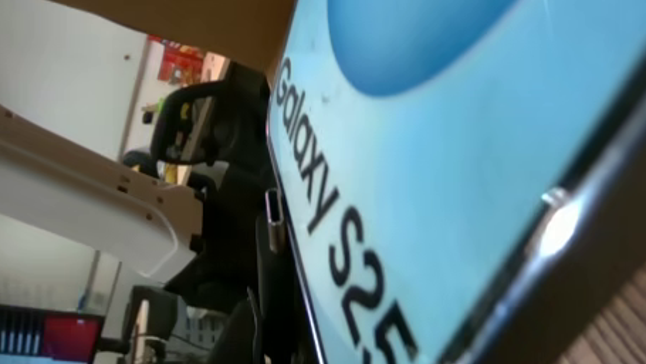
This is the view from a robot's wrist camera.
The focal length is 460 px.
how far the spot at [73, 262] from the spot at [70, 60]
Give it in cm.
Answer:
Estimated: 110.3 cm.
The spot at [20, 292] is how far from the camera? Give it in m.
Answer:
The depth is 2.396 m.
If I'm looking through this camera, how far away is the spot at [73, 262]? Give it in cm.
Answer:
It's 238.1 cm away.
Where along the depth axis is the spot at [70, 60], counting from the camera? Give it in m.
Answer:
It's 1.910 m away.
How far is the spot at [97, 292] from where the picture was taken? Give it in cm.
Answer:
253.1 cm.
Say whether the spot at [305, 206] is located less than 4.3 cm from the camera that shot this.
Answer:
Nope.
